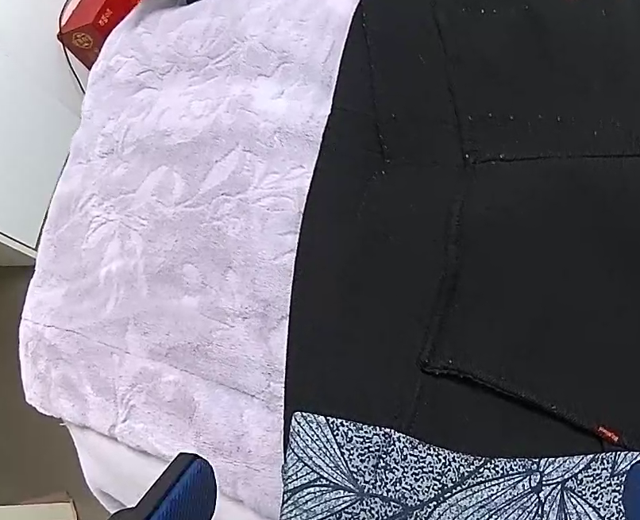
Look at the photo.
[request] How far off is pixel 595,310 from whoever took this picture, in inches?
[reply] About 7.2 in
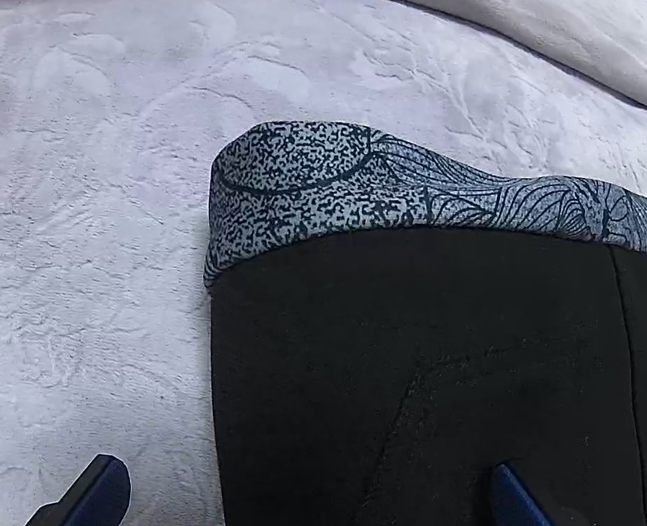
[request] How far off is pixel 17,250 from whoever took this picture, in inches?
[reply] About 5.3 in
